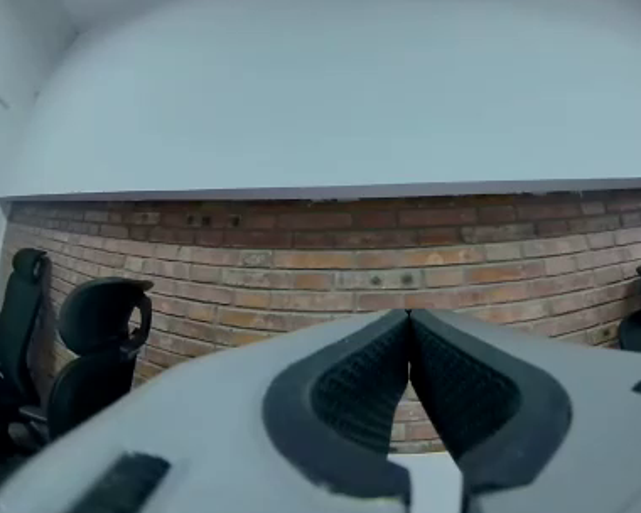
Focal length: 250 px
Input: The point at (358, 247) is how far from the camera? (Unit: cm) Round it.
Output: 73 centimetres
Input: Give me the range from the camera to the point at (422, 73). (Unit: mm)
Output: 593 millimetres
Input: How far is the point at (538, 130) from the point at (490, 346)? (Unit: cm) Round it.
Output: 77 centimetres
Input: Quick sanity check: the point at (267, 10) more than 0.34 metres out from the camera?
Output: yes
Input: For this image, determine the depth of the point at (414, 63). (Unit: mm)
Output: 606 millimetres
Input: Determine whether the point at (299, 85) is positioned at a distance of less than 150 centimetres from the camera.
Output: yes
